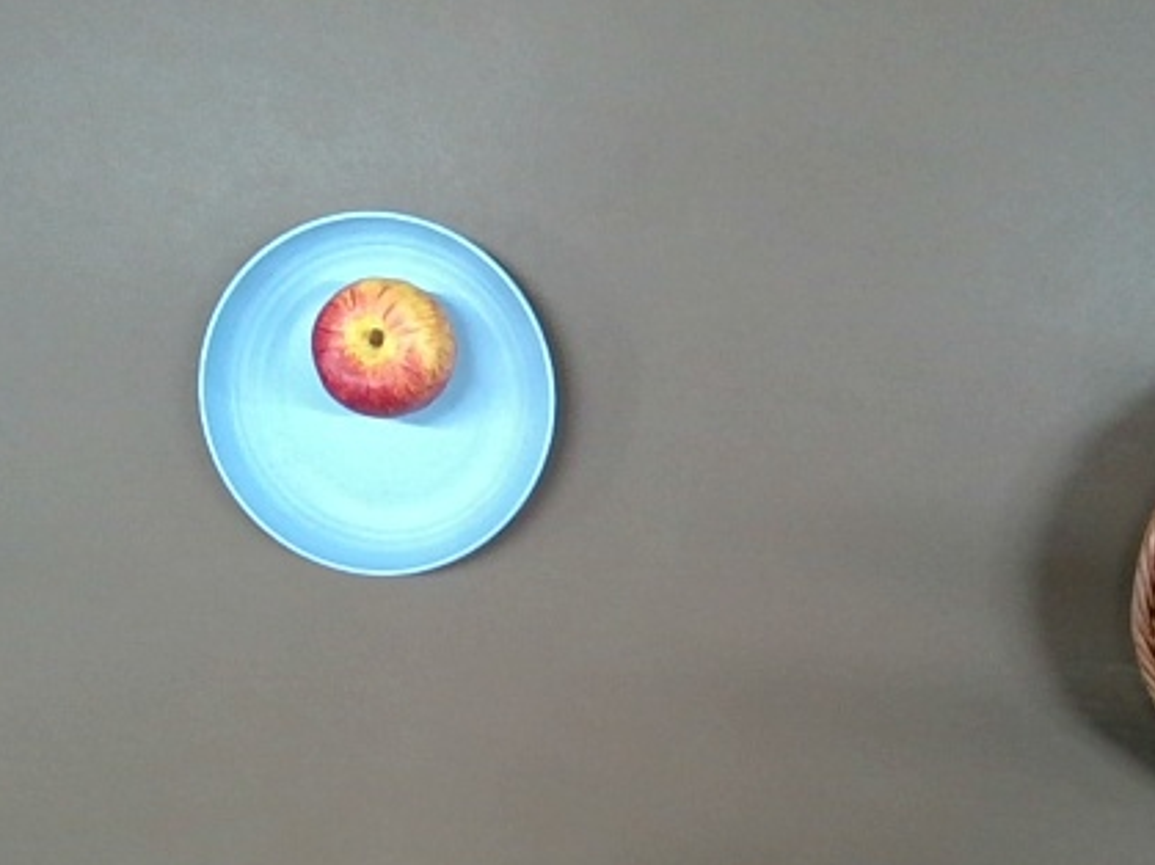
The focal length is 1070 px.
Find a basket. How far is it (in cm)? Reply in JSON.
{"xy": [1153, 612], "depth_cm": 55.0}
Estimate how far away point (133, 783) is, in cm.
66.0
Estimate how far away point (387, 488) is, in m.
0.61
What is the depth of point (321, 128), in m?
0.58
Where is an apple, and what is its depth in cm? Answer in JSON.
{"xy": [387, 345], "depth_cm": 53.9}
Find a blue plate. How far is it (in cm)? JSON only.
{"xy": [368, 472], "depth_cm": 60.6}
